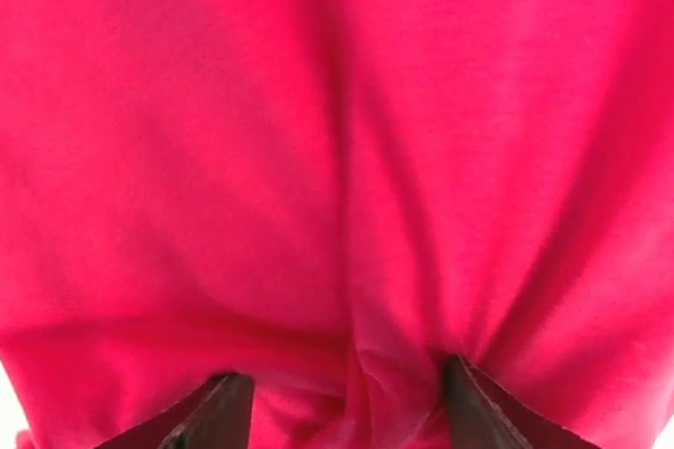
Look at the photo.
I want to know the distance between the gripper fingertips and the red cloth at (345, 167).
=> 55 mm.
